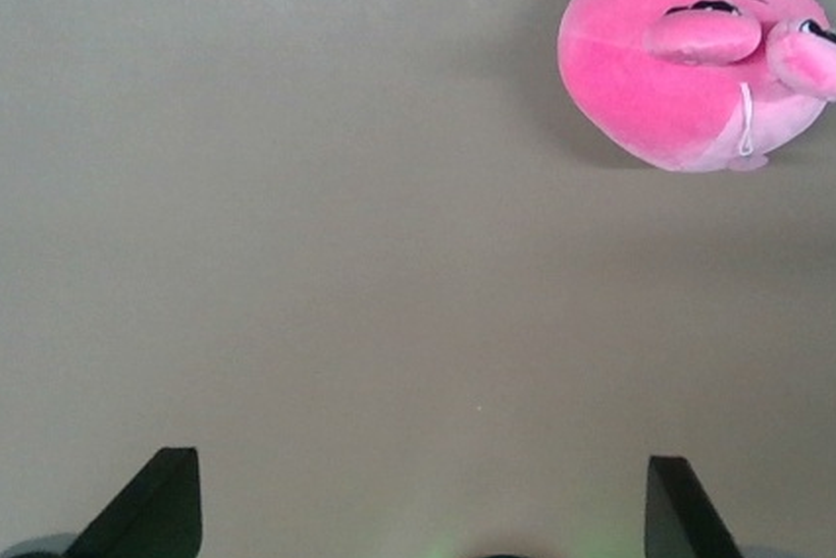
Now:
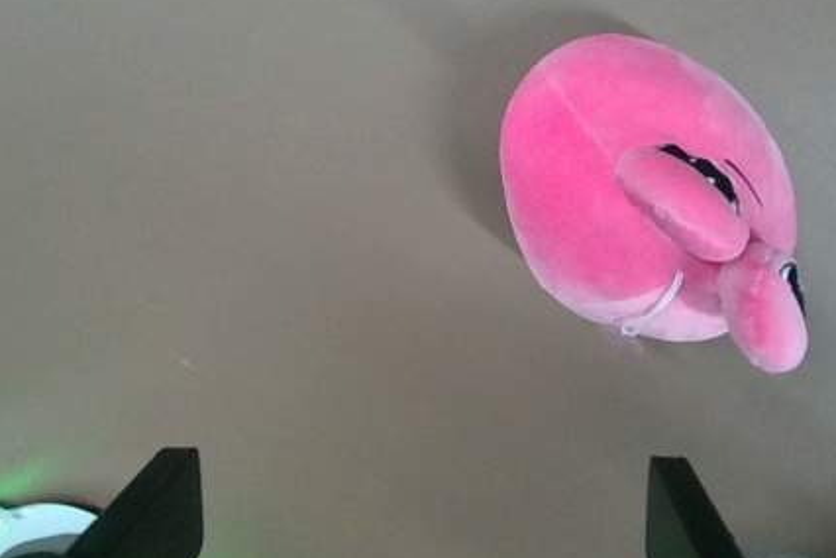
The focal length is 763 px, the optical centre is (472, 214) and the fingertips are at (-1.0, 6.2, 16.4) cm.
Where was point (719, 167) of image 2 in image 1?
out of view
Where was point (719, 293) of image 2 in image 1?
[777, 76]
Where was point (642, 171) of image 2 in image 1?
[659, 36]
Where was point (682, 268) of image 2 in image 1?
[741, 79]
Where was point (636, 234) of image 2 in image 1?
[696, 81]
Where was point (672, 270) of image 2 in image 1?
[735, 85]
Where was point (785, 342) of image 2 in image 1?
out of view
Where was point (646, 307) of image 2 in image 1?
[741, 123]
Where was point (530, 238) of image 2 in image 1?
[636, 142]
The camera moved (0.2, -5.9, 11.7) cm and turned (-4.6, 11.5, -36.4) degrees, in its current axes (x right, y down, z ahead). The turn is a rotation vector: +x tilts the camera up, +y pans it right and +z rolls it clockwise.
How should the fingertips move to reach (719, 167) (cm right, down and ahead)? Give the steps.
Same point in image 1: out of view, so can't triangulate
Depth by eye: about 36.5 cm
Right of the camera = (x - centre x) * depth / focal length = (719 - 472) * 36.5 / 763 = 11.8 cm
Down from the camera = (y - centre y) * depth / focal length = (167 - 214) * 36.5 / 763 = -2.2 cm
From the fingertips = (right, down, depth) - fingertips = (11.8, -2.2, 36.5) - (-1.0, 6.2, 16.4) = (12.8, -8.4, 20.1) cm
Would closing now pinch that exact spot? no
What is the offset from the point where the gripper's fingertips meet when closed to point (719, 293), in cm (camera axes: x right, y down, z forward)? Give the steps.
Same point in image 1: (777, 76)
Lens distortion: small
Without the rotation = (777, 76) rotated by (4.6, -11.5, 36.4) degrees = (660, 179)
Shift in y = 179 - 293 = -114 px
Pixels from centre = 179 - 214 = -35 px
Depth = (focal length * move down - pixels from centre * move ahead) / shift = (763 * (-5.9) - (-35) * 11.7) / (-114) = (-4501.7 - (-409.5)) / (-114) = -4092.2 / (-114) = 35.9 cm
Right of the camera = (x - centre x) * depth / focal length = (719 - 472) * 35.9 / 763 = 11.6 cm
Down from the camera = (y - centre y) * depth / focal length = (293 - 214) * 35.9 / 763 = 3.7 cm
From the fingertips = (right, down, depth) - fingertips = (11.6, 3.7, 35.9) - (-1.0, 6.2, 16.4) = (12.6, -2.5, 19.5) cm
Would closing now pinch that exact spot? no
